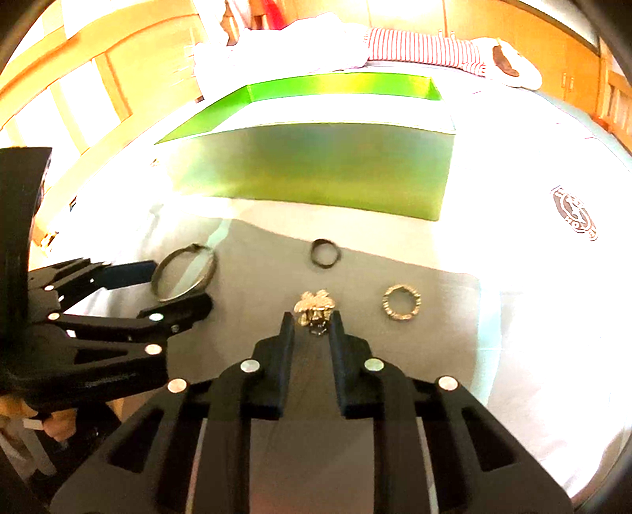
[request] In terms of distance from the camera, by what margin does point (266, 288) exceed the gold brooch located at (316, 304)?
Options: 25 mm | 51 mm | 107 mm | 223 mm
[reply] 25 mm
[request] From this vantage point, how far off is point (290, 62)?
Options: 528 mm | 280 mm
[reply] 528 mm
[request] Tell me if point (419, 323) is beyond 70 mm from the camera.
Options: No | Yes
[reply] Yes
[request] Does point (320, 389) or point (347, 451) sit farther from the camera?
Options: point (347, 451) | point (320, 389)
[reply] point (320, 389)
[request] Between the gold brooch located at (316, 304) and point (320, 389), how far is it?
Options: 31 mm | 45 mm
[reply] 45 mm
